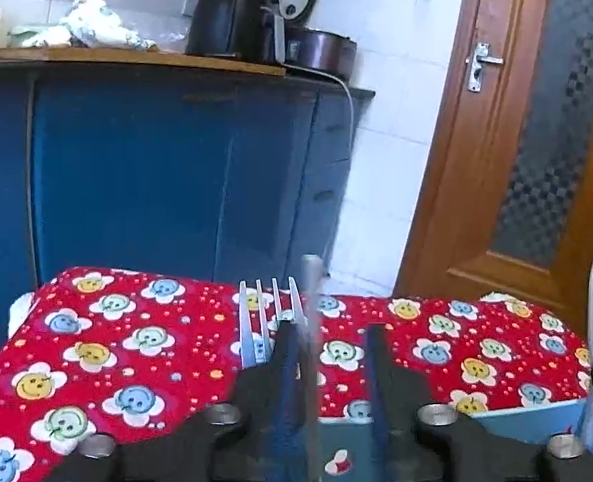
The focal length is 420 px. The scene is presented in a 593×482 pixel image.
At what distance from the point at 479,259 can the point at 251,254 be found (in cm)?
84.0

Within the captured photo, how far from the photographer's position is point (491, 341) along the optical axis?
38.4 centimetres

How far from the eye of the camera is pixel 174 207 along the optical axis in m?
0.801

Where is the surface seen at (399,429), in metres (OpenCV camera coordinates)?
(0.021, 0.039, 0.079)

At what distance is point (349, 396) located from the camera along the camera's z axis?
0.299 meters

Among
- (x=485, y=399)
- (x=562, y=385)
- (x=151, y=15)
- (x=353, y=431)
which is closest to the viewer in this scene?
(x=353, y=431)

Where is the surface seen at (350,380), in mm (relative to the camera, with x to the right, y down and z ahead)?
(41, 111, 315)

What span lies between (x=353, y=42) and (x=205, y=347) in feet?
4.269

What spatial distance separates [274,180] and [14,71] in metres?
0.767

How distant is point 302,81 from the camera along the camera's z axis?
3.388 ft

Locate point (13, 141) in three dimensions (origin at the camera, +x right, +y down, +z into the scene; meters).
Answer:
(-0.383, -0.127, 0.454)

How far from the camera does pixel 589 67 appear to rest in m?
1.064

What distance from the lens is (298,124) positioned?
1.127 m

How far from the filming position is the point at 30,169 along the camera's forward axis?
50.0cm

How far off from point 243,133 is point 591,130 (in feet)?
3.761

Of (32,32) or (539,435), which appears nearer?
(539,435)

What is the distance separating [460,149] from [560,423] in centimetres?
134.1

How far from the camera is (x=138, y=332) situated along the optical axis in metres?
0.323

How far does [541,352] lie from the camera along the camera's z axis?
0.375 m

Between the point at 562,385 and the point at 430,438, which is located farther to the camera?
the point at 562,385

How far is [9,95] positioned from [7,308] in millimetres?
307

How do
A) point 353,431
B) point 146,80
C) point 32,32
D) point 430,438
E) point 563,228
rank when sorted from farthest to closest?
1. point 563,228
2. point 32,32
3. point 146,80
4. point 353,431
5. point 430,438

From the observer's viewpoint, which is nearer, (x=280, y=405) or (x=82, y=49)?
(x=280, y=405)
